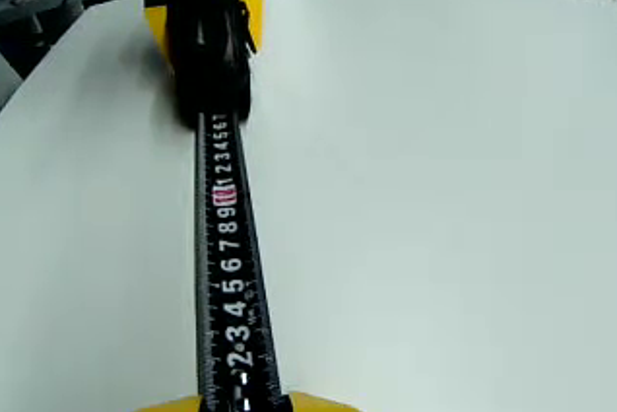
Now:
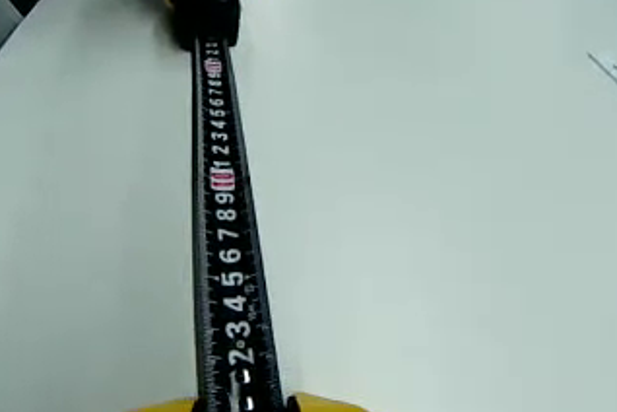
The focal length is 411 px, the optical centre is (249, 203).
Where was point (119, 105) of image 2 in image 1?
[111, 193]
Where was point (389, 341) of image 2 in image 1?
out of view
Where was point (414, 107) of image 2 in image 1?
[449, 188]
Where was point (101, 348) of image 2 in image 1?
out of view
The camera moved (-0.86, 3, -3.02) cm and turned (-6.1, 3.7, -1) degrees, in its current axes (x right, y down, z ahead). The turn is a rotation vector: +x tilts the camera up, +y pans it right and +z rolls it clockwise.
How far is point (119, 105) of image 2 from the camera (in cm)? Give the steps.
Same point in image 1: (111, 193)
Lens distortion: too large to triangulate
Depth by eye ~ 23.7 cm
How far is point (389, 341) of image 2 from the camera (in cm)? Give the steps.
Same point in image 1: out of view, so can't triangulate
Depth by eye ~ 13.7 cm
